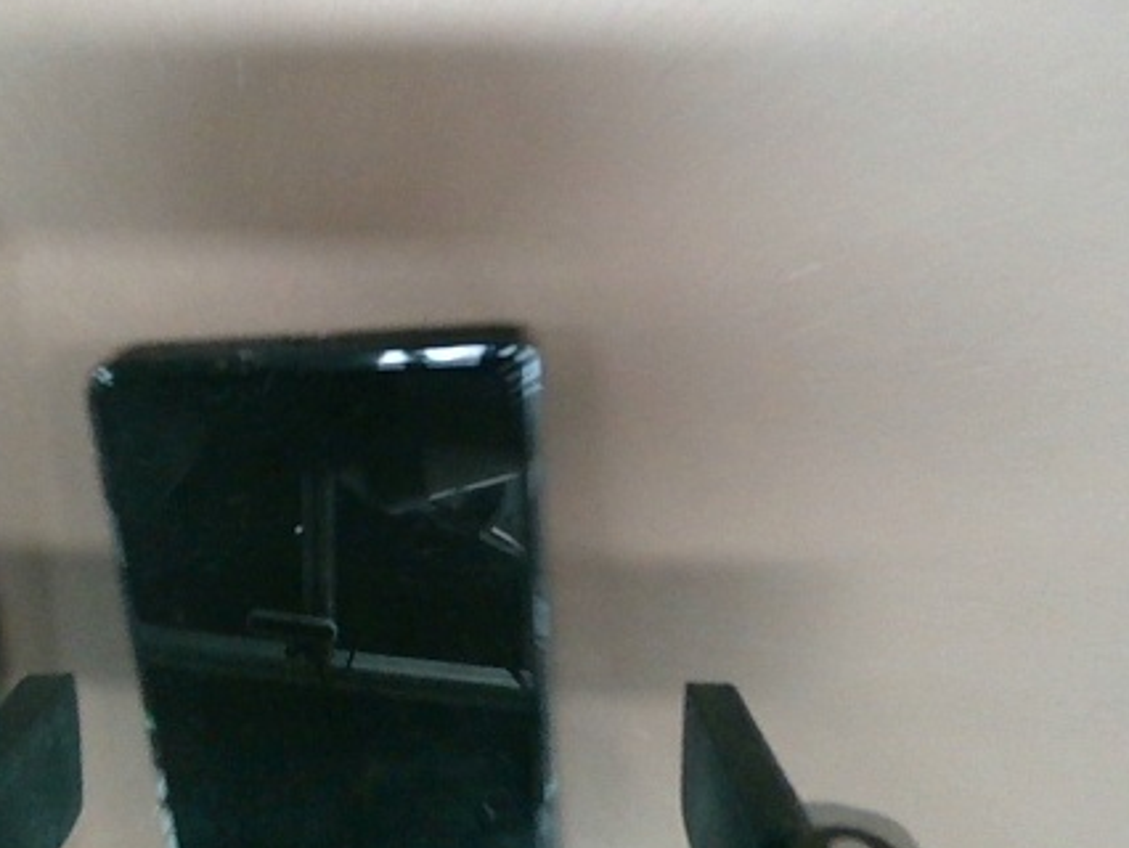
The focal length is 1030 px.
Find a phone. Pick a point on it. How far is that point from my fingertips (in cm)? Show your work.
Where the fingertips would meet: pixel (392, 706), depth ≈ 16.4 cm
Phone: pixel (322, 499), depth ≈ 16.6 cm
Forward = object depth - fingertip depth = 16.6 - 16.4 = 0.2 cm
Right of the fingertips ≈ -1.1 cm
Down from the fingertips ≈ -3.3 cm
Straight-line distance = √(forward² + right² + down²) = √(0.2² + (-1.1)² + (-3.3)²) = 3.5 cm
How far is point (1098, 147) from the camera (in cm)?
15.4
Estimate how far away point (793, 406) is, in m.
0.169
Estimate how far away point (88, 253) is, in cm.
16.5
